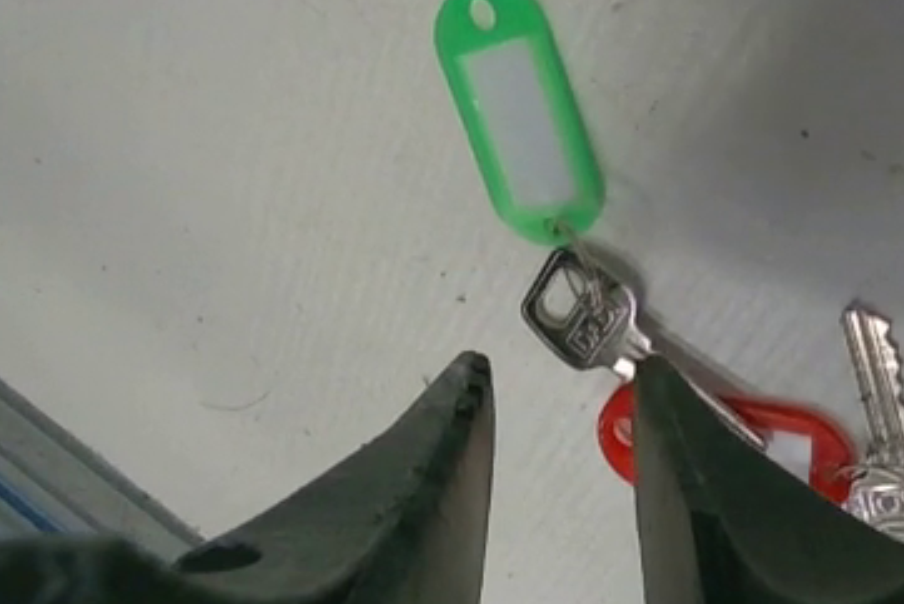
Which of the two gets the smaller horizontal pixel coordinate, the green tag at (494, 36) or the red-tagged key at (805, 439)?

the green tag

If something were placed exactly halfway between the red-tagged key at (805, 439) and the green tag at (494, 36), would it appear to the right of the red-tagged key at (805, 439)?

no

